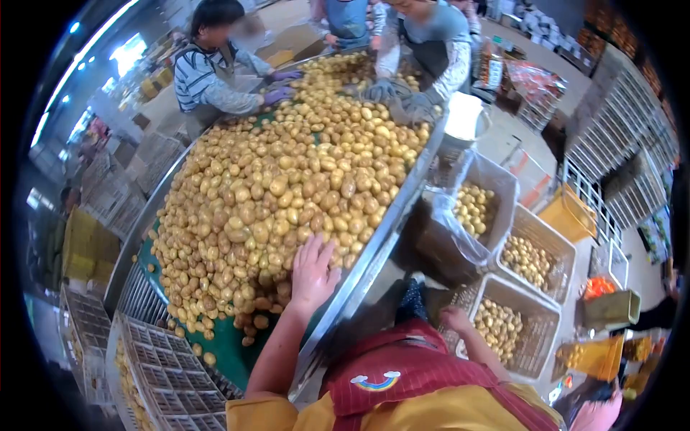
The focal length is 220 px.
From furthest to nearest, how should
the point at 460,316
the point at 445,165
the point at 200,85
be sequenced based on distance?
the point at 445,165 > the point at 200,85 > the point at 460,316

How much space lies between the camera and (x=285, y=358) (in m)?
0.349

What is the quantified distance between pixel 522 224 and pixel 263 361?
1.284 meters

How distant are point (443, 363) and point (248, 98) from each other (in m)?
1.071

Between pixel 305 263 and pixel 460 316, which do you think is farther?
pixel 460 316

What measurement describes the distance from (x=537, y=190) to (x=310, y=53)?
80.76 inches

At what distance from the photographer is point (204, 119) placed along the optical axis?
0.786 metres

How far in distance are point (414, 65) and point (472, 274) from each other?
1.139 meters

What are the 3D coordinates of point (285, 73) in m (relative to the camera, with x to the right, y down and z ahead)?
(-0.327, -0.721, 0.882)

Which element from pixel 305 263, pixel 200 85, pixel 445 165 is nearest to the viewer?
pixel 305 263

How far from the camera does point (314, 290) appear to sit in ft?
1.355

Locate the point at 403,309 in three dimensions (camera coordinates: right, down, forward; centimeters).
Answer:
(24.0, 41.6, 94.5)

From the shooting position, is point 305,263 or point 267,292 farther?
point 267,292

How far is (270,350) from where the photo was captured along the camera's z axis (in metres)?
0.346

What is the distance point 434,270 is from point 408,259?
0.172 metres

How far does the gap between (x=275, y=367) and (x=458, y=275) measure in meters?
1.038

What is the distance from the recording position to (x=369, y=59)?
102.8cm

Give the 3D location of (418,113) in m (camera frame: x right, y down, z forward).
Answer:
(0.249, -0.399, 0.732)

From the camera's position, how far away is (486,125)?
3.128ft

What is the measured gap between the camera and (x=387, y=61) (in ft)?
2.626

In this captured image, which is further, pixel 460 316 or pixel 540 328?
pixel 540 328

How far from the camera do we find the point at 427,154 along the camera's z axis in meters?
0.661

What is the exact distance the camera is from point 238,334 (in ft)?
1.836
